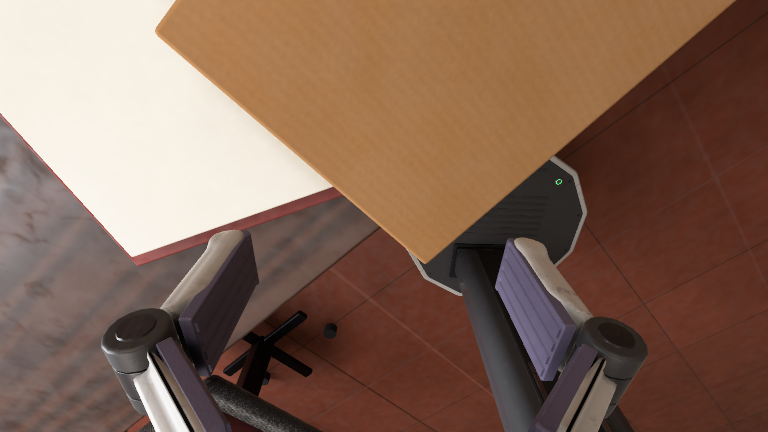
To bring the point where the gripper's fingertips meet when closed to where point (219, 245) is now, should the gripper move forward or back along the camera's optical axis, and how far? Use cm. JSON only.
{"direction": "back", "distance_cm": 1.9}

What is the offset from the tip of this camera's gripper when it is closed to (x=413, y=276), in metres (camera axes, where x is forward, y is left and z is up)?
(1.346, -0.130, -0.245)

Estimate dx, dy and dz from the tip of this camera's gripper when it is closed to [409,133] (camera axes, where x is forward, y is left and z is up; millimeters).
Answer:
(197, -27, 97)

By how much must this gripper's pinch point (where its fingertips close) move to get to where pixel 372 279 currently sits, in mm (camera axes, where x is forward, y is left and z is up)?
(1350, 48, -259)

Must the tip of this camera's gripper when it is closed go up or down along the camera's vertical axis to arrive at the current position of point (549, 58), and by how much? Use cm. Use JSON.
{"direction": "up", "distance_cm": 16.4}

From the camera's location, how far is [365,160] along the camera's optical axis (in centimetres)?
33.8

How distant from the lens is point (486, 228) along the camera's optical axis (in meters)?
1.064

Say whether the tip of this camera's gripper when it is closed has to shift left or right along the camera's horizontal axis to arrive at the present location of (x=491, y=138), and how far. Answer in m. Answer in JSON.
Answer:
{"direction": "right", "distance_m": 0.111}

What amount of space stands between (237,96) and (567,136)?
1.068ft

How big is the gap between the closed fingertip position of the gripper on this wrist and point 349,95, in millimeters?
216

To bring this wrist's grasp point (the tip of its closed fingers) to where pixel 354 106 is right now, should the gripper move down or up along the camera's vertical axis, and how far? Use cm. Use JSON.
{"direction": "up", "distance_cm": 11.7}

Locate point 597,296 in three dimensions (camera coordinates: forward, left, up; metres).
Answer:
(1.555, -0.972, -0.366)

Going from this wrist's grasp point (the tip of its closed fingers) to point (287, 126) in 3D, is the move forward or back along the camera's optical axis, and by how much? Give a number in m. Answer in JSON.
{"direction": "forward", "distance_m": 0.178}

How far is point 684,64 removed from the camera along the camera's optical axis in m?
1.077

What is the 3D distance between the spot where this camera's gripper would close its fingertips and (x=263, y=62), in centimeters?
23.3

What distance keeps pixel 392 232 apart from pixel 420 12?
8.33 inches

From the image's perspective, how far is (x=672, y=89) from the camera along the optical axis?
3.654 ft

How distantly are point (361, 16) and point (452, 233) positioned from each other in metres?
0.236

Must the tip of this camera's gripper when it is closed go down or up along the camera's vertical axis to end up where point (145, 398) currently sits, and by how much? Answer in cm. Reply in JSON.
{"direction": "down", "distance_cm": 2.5}

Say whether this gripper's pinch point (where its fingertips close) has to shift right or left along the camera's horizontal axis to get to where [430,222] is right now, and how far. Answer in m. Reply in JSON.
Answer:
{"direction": "right", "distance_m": 0.054}
